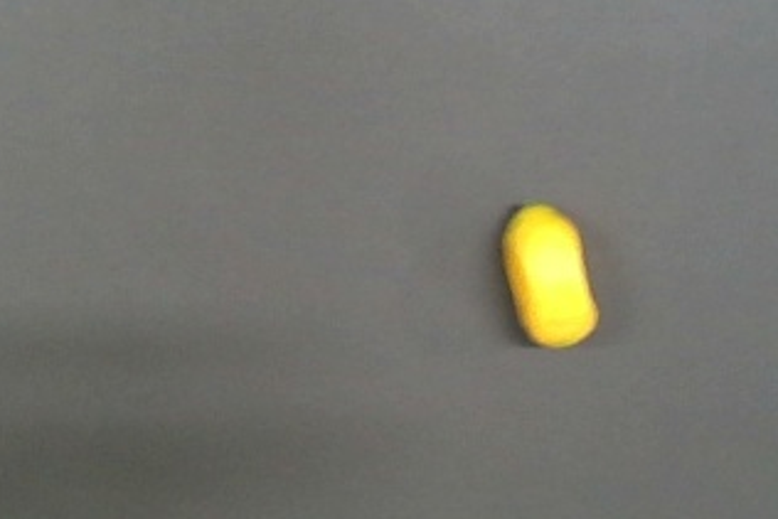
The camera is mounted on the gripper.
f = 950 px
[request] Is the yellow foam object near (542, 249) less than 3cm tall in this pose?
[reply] No
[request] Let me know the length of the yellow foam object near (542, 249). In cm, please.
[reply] 8cm
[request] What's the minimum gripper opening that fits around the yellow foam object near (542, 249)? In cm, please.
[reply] 4cm
